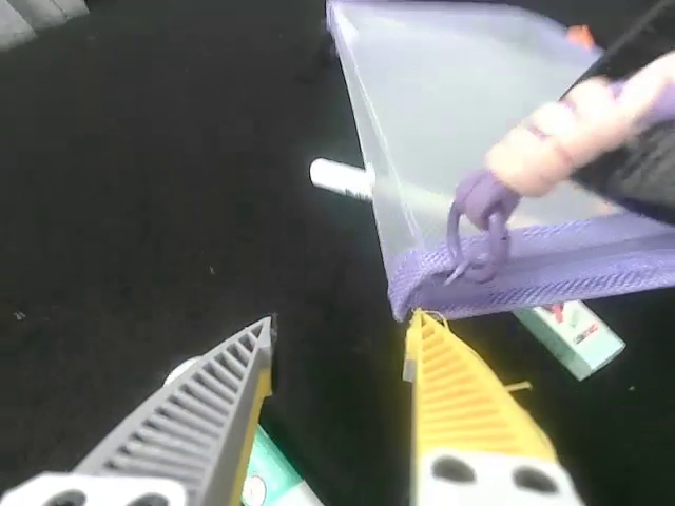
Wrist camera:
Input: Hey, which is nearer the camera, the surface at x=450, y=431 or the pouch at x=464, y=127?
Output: Closer: the surface at x=450, y=431
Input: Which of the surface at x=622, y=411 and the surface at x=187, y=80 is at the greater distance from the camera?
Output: The surface at x=187, y=80 is the farther one.
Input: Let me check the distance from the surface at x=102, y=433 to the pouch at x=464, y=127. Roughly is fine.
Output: 23 centimetres
